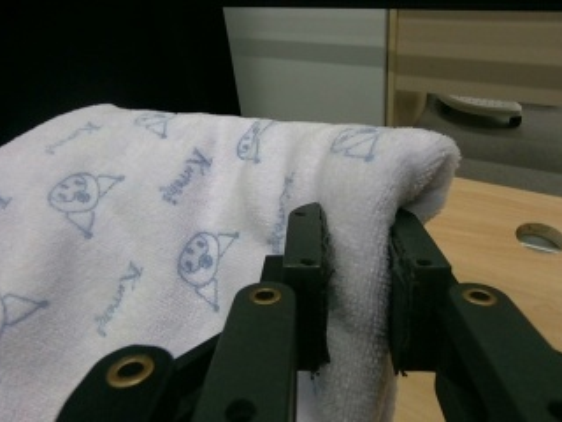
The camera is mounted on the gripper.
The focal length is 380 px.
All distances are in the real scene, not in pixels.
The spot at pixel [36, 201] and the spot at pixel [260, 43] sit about 1.53 m from each other.
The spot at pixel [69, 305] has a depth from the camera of 0.11 m.
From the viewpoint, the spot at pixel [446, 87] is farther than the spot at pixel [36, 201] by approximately 1.17 m.
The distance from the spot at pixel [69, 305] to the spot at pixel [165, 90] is 1.35 m.
